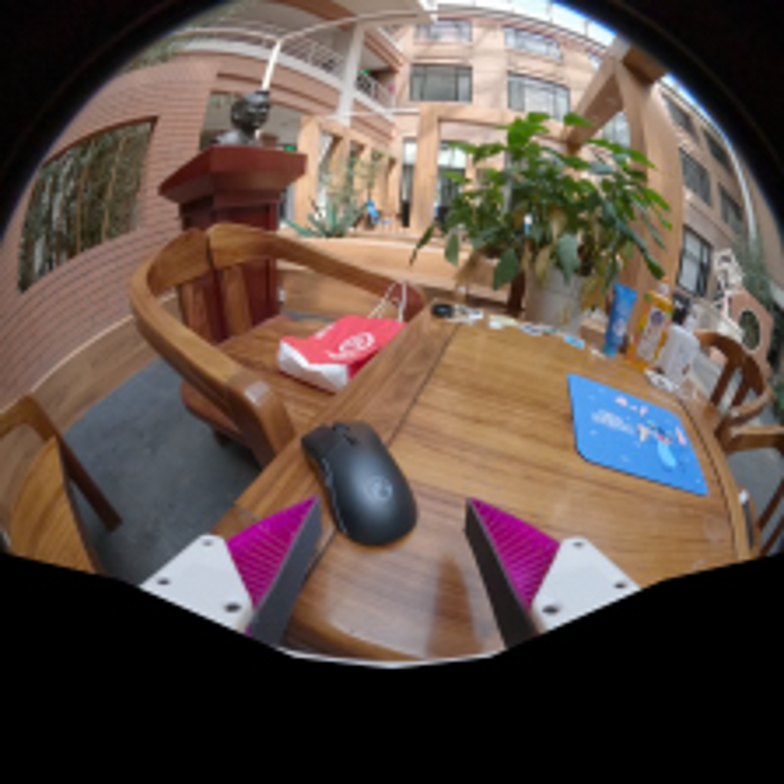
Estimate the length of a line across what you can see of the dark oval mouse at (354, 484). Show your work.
Physical span ≈ 5.4 cm
Edge pixels: (329, 496), (396, 466)
Span in pixels = √((396 - 329)² + (496 - 466)²) = 73 px
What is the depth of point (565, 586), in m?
0.069
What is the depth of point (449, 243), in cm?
106.0
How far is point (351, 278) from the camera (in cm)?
86.0
